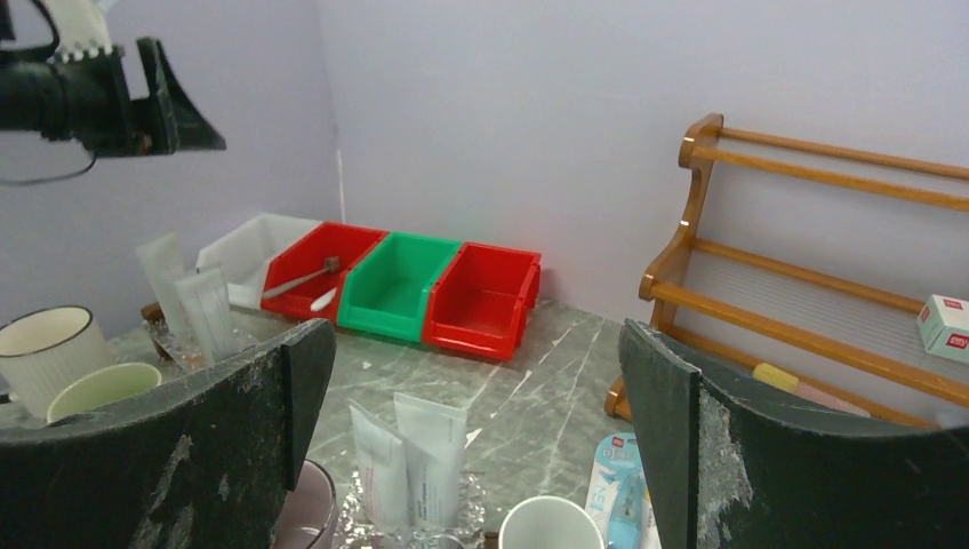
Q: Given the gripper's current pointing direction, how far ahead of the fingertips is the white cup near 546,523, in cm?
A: approximately 0.9 centimetres
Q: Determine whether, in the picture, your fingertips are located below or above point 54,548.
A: above
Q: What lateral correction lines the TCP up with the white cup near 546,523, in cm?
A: 4.4 centimetres to the right
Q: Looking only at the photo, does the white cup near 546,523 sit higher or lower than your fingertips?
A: lower
